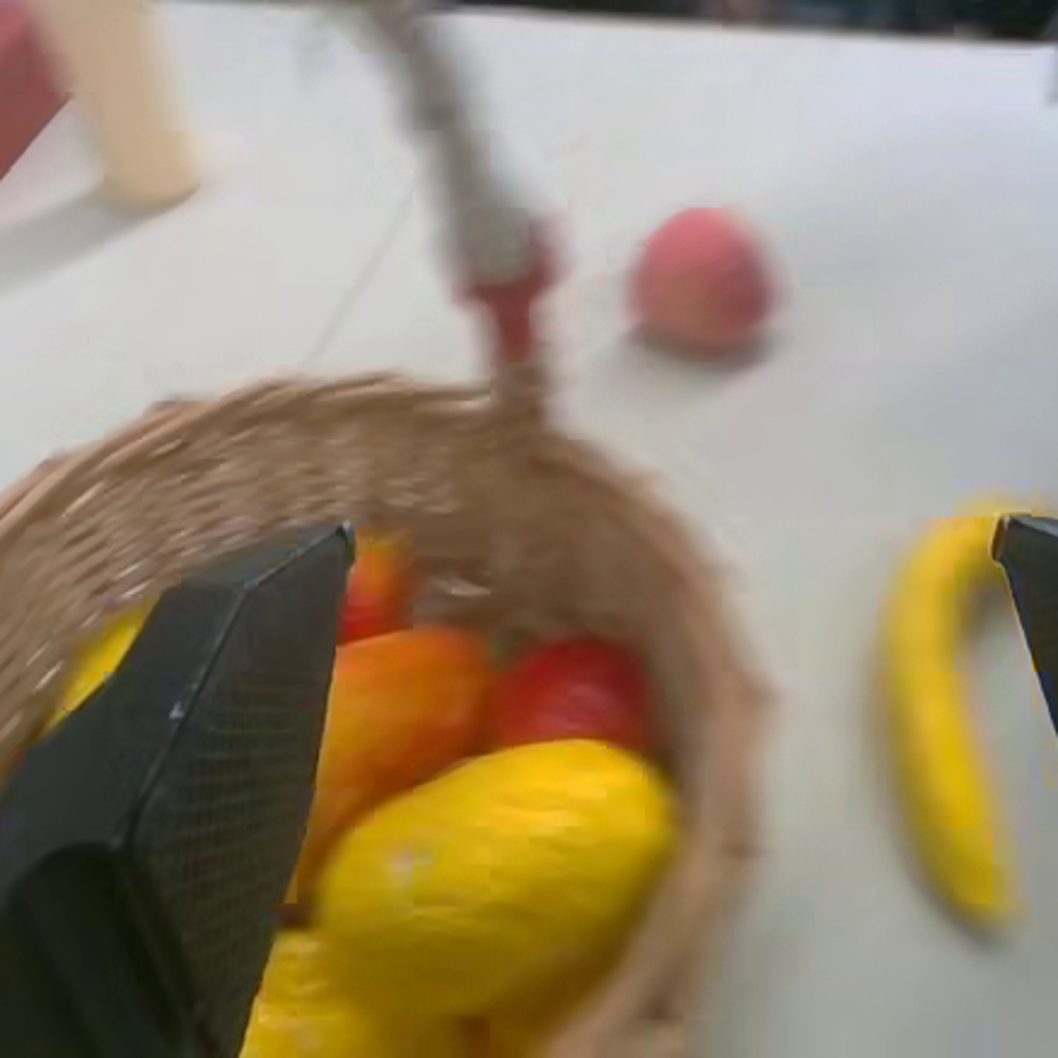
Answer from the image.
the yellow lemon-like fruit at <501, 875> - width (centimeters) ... 4.5
